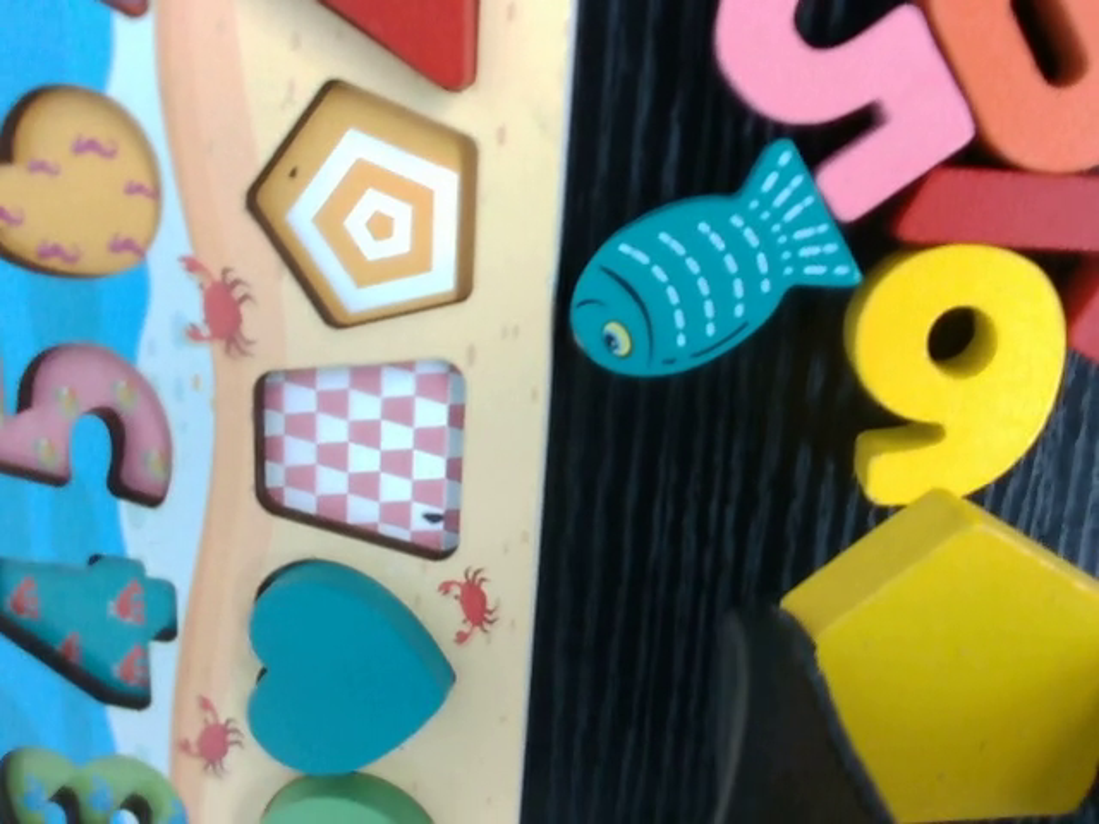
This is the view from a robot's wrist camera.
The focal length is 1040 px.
[INFO] the teal heart at (344, 661) - width (inches): 1.4
[INFO] the teal fish at (706, 273) width (inches): 0.9
[INFO] the teal fish at (706, 273) major axis length (inches): 1.5
[INFO] farther from camera (the teal fish at (706, 273) vs the teal heart at (344, 661)): teal heart
[INFO] the teal heart at (344, 661) to the teal fish at (706, 273) straight line (inches): 3.4
